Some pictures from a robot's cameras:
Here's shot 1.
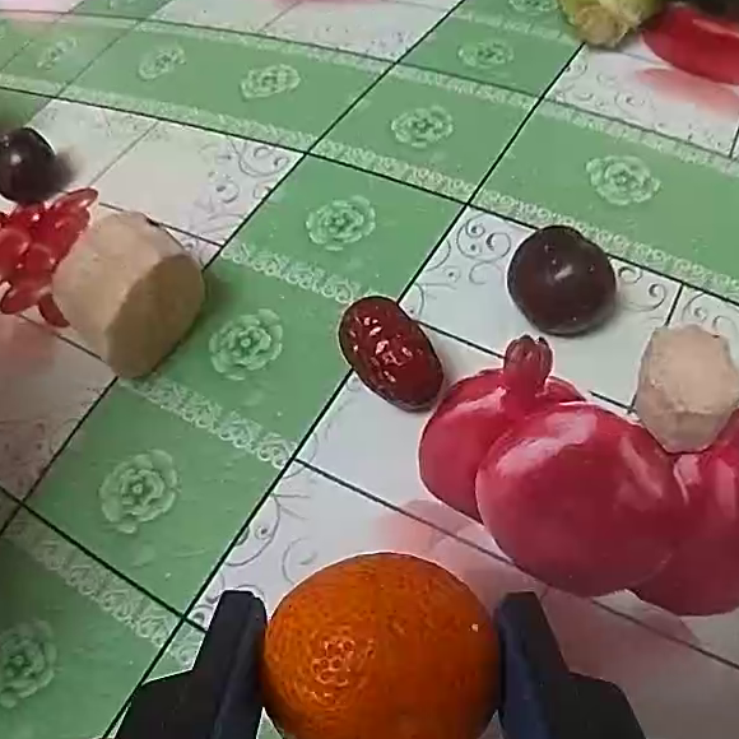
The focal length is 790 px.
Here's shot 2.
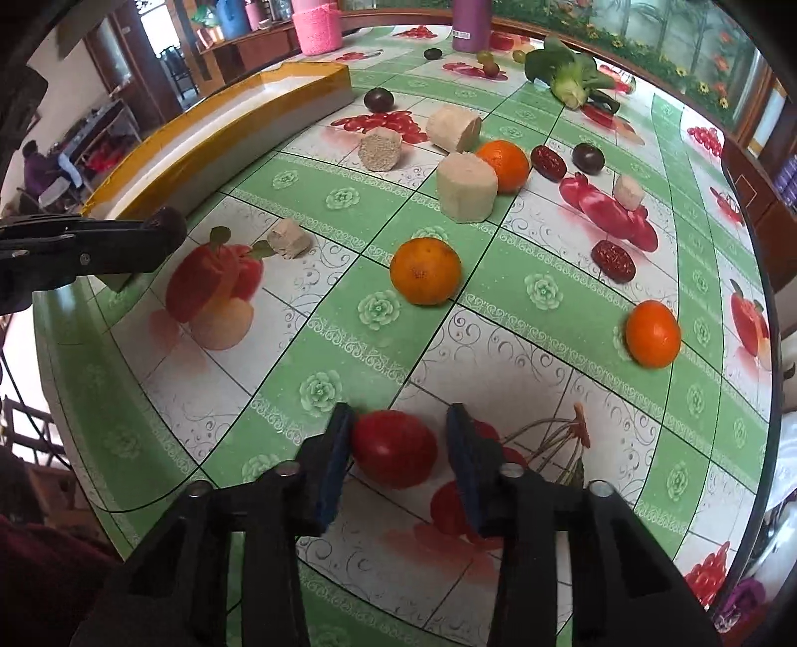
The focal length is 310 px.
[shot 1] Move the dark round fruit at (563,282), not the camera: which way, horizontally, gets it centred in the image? left
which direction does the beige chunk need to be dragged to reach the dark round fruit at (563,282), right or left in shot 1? right
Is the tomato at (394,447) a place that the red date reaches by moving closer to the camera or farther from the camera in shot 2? closer
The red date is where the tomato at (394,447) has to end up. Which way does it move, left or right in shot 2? right
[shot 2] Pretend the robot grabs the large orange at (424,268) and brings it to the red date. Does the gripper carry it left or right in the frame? right
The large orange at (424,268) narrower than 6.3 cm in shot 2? yes
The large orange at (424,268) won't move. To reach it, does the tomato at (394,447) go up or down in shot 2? up
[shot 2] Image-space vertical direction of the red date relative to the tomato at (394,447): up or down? up
